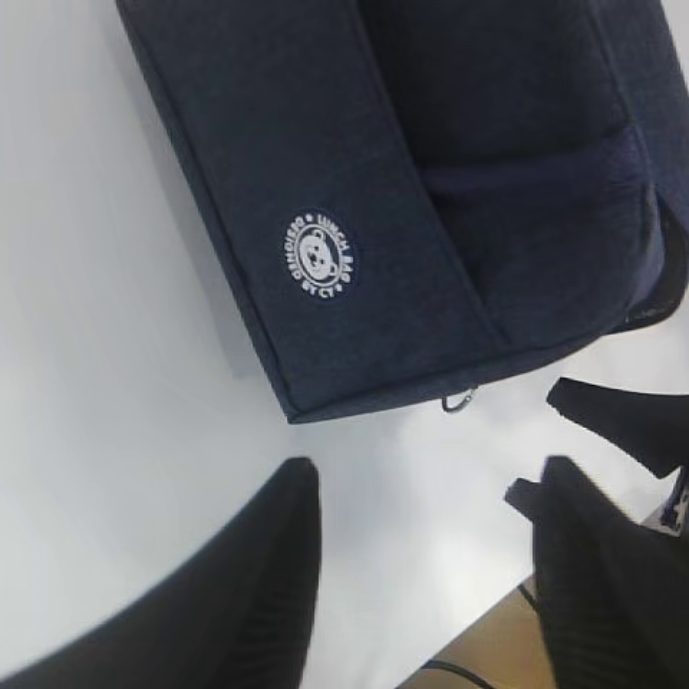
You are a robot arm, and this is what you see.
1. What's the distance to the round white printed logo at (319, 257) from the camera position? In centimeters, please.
Around 26.9 cm
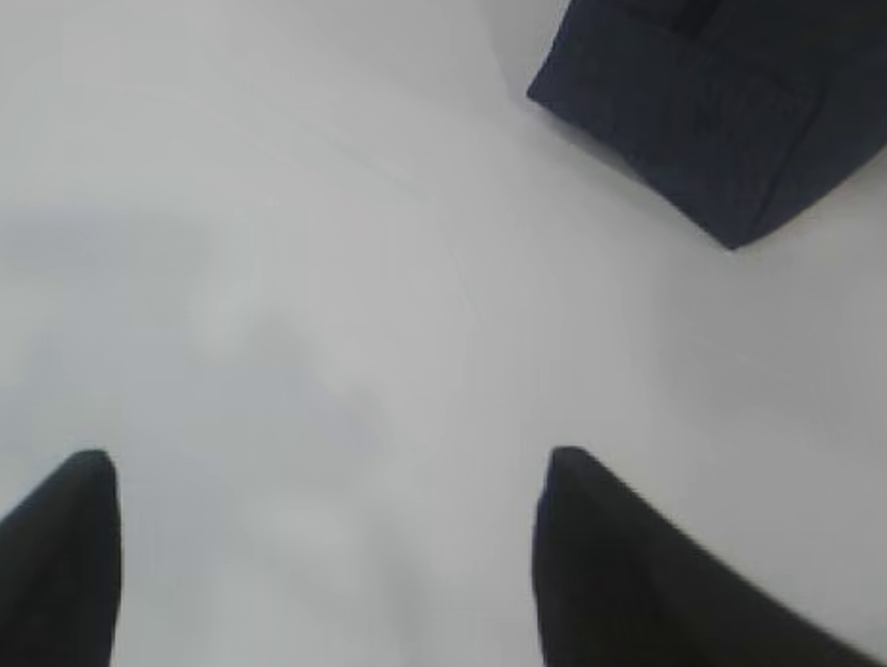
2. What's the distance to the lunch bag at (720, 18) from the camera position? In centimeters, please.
Around 35.3 cm
